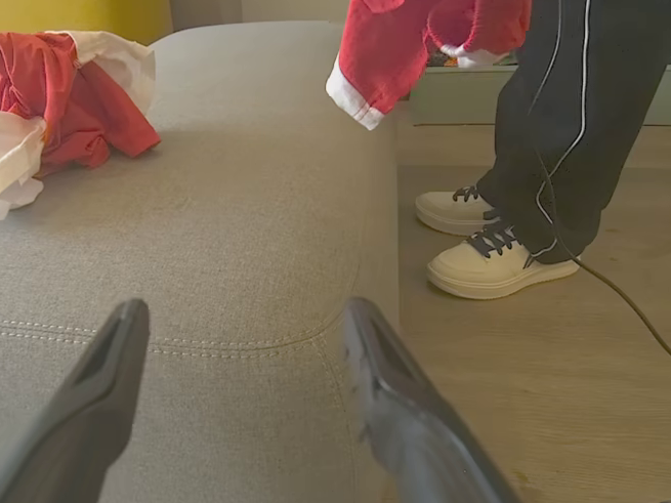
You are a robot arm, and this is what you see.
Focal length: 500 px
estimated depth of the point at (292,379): 34 centimetres.
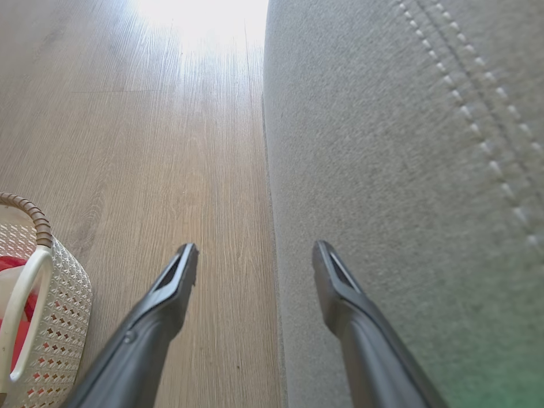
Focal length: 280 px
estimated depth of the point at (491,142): 8 centimetres.
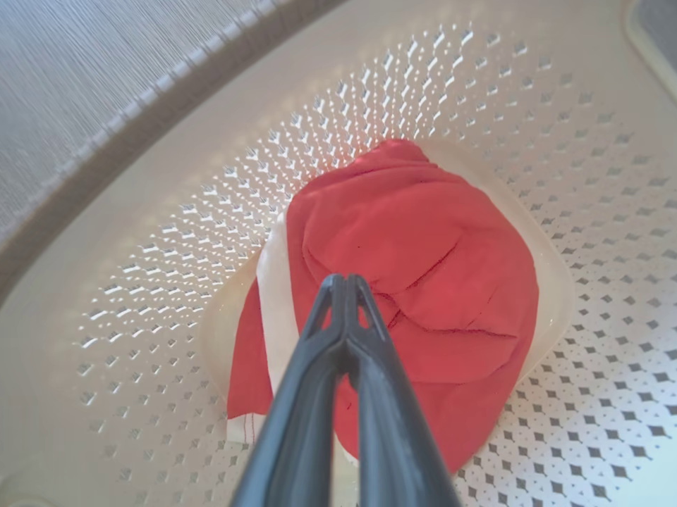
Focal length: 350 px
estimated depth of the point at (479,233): 20 centimetres.
